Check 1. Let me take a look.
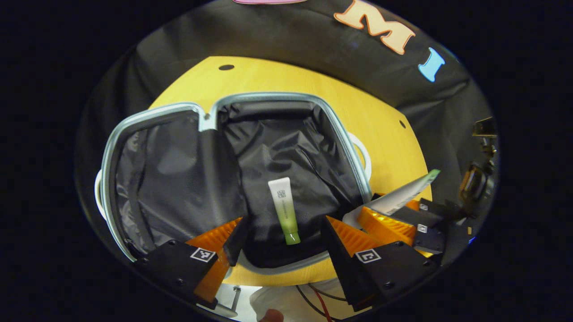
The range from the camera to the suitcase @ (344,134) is 25.0 centimeters.
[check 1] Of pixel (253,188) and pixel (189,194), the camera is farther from pixel (253,188).
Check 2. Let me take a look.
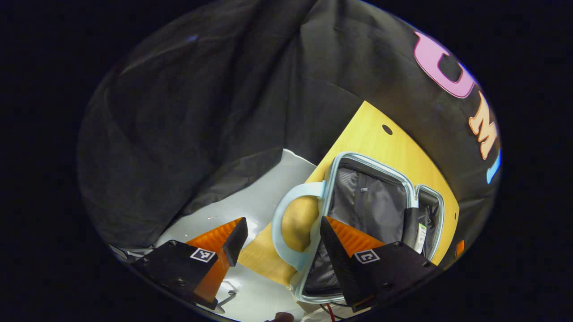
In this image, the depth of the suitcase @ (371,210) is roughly 21.3 centimeters.
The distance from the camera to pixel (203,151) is 46.0 centimeters.
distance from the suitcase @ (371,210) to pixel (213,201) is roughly 82.4 centimeters
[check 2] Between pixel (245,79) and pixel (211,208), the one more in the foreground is pixel (245,79).
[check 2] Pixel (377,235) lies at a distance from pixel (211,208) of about 89.6 centimeters.
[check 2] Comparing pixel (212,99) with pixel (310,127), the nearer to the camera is pixel (212,99).
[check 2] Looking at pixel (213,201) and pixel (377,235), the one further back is pixel (213,201).
